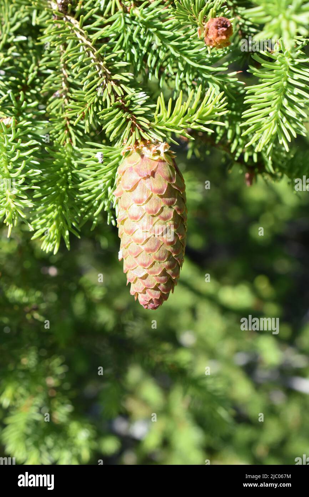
**The brown bud at pixel (217, 32) or the point at (200, 136): which one is nearer the camera?**
the brown bud at pixel (217, 32)

**How far does the camera sit from the spruce cone at pixel (152, 221)? Roughly is fine.**
0.22 meters

**Please report the distance between the lens and the point at (127, 231). Roughly is fine.**
0.23 meters

